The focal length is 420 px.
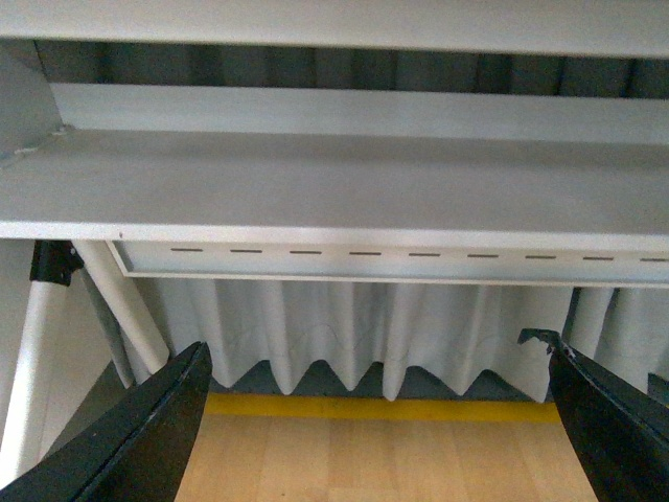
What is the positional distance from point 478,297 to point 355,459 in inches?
13.98

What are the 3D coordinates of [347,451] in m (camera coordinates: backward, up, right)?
(-0.746, -0.348, 0.024)

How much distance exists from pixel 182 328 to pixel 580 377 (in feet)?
2.471

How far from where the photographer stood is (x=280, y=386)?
0.787 m

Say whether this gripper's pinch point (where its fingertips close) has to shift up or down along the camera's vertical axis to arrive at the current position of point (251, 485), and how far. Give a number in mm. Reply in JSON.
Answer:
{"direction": "down", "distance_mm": 357}

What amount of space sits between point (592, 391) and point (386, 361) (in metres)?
0.695

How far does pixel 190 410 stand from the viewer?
0.287 ft

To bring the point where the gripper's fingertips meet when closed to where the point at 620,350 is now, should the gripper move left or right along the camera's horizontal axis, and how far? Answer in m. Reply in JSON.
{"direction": "right", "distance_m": 0.492}

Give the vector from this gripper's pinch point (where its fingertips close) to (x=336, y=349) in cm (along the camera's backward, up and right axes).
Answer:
(-67.6, -15.1, -0.5)

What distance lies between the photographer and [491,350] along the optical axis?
0.768 metres

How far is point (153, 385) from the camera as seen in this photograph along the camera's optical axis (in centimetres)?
8.0

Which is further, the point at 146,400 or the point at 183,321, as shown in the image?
the point at 183,321

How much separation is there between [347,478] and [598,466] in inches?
27.70

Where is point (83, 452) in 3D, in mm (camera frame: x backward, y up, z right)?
(-65, -31, -40)

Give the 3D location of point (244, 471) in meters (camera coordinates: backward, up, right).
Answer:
(-0.708, -0.366, -0.154)

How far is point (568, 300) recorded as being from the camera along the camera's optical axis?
0.673 meters

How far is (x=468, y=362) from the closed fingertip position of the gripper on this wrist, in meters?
0.708

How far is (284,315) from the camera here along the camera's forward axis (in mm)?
735

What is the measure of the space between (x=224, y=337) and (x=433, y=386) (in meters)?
0.423

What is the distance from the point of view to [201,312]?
0.720 metres

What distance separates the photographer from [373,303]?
2.457 feet

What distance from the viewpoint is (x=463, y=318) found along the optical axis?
74.9 cm

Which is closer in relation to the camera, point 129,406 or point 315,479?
point 129,406

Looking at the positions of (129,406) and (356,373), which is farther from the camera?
(356,373)

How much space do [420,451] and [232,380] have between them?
36.0cm
